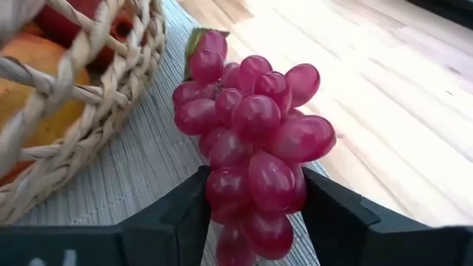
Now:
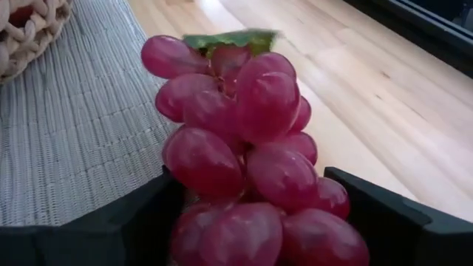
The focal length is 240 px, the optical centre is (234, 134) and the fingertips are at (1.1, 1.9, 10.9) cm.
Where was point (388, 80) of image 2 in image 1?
[458, 75]
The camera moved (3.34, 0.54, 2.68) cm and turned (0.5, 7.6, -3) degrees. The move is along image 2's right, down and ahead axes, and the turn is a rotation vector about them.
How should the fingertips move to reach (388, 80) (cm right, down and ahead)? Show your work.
In image 1: (458, 75)
Lens distortion: small
Corrected for the turn = (458, 75) rotated by (-0.5, -7.6, 3) degrees = (407, 93)
Parallax in x = 407 − 388 = 19 px
Pixels from centre = 407 − 234 = 173 px
Depth = (focal length × move right − pixels from centre × move ahead) / parallax = (240 × 3.34 − 173 × 2.68) / 19 = (801.6 − 463.64) / 19 = 337.96 / 19 = 17.8 cm
Right of the camera = (x − centre x) × depth / focal length = (388 − 234) × 17.8 / 240 = 11.4 cm
Down from the camera = (y − centre y) × depth / focal length = (80 − 134) × 17.8 / 240 = -4.0 cm
Offset = (right, down, depth) − fingertips = (11.4, -4.0, 17.8) − (1.1, 1.9, 10.9) = (10.3, -5.9, 6.9) cm
Between the fingers? no
